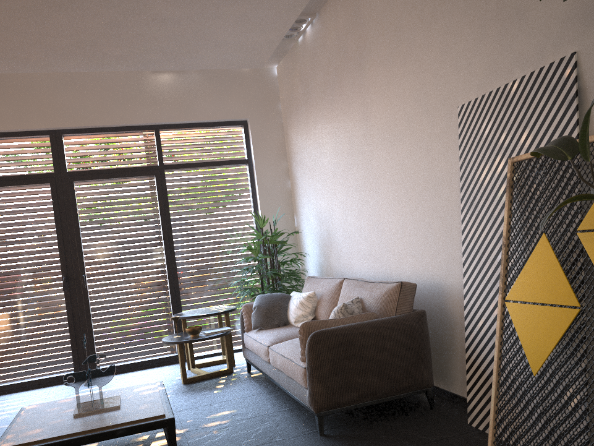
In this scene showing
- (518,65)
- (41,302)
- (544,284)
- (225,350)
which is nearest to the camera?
(544,284)

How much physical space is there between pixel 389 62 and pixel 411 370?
236 centimetres

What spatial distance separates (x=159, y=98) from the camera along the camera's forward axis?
21.9ft

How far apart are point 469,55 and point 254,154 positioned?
3.91 meters

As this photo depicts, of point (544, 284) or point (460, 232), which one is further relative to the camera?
point (460, 232)

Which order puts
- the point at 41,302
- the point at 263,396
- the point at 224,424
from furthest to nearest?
the point at 41,302 → the point at 263,396 → the point at 224,424

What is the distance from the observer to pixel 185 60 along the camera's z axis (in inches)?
242

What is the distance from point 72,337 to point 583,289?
5.53 meters

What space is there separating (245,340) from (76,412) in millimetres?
2043

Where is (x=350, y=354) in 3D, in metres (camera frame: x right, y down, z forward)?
(0.35, 0.87, 3.58)

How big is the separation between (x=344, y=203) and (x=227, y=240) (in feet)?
6.76

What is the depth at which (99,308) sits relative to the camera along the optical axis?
645 cm

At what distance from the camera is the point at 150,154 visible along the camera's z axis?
6760mm

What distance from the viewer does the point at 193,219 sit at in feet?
22.5

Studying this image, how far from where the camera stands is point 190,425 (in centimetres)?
408

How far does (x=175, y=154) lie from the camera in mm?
6851

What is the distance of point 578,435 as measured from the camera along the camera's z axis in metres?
2.36

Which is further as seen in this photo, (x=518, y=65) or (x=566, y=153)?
(x=518, y=65)

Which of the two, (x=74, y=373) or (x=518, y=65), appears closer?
(x=518, y=65)

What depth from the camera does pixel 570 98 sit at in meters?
2.66

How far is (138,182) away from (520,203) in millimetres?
4905

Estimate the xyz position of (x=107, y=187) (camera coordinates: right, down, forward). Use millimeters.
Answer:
(-2269, -426, 6580)

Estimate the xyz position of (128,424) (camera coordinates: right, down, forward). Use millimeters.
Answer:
(-1041, 1239, 3315)
